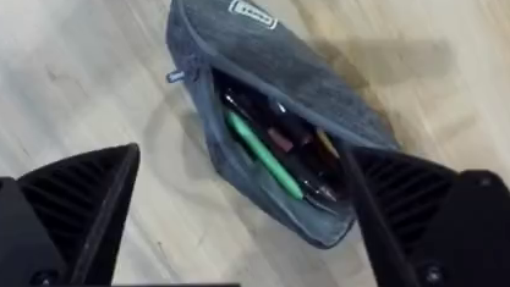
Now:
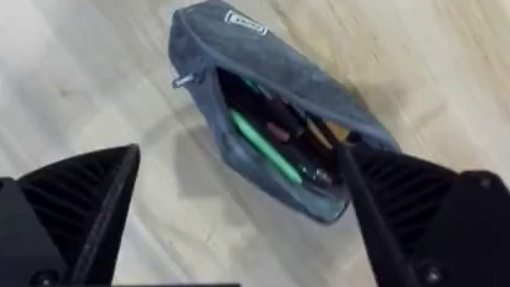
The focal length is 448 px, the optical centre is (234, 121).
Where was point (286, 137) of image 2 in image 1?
[289, 146]
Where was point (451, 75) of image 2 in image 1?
[487, 84]
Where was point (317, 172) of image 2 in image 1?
[321, 188]
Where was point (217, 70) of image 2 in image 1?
[212, 70]
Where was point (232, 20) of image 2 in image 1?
[238, 9]
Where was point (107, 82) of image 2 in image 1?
[99, 67]
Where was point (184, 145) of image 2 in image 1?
[179, 142]
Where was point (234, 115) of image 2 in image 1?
[231, 118]
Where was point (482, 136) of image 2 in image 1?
out of view
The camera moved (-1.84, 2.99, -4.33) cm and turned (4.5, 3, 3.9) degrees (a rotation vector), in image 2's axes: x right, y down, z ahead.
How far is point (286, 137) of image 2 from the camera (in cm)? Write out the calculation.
In image 1: (289, 146)
Lens distortion: small
With the camera's turn undone = (289, 146) rotated by (-4.5, -3, -3.9) degrees = (268, 178)
Parallax in y = 178 - 137 = 41 px
Pixels from centre = 178 - 121 = 57 px
Depth = (focal length * move down - pixels from centre * move ahead) / parallax = (448 * 2.99 - 57 * (-4.33)) / 41 = (1339.52 - (-246.81)) / 41 = 1586.33 / 41 = 38.7 cm
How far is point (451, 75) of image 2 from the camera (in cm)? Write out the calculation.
In image 1: (487, 84)
Lens distortion: small
With the camera's turn undone = (487, 84) rotated by (-4.5, -3, -3.9) degrees = (454, 104)
Parallax in y = 104 - 75 = 29 px
Pixels from centre = 104 - 121 = -17 px
Depth = (focal length * move down - pixels from centre * move ahead) / parallax = (448 * 2.99 - (-17) * (-4.33)) / 29 = (1339.52 - 73.61) / 29 = 1265.91 / 29 = 43.7 cm
